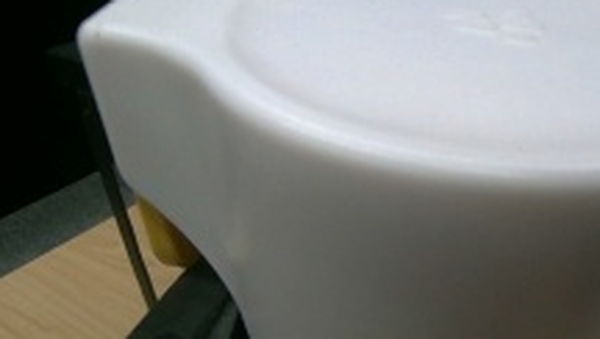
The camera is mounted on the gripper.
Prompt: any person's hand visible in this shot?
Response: No, there's no hand in the shot.

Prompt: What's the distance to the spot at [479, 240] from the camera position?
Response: roughly 4.3 cm

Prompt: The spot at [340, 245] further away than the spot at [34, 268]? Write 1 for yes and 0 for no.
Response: 0

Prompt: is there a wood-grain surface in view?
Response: Yes, there's a light wood-grain surface at the lower left.

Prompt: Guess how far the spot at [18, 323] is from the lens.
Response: roughly 43.6 cm

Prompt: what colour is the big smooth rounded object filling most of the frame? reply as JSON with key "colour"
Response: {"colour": "white"}

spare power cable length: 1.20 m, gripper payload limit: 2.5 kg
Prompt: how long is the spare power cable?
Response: The spare power cable is 1.20 m long.

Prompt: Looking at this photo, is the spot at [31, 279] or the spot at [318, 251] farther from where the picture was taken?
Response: the spot at [31, 279]

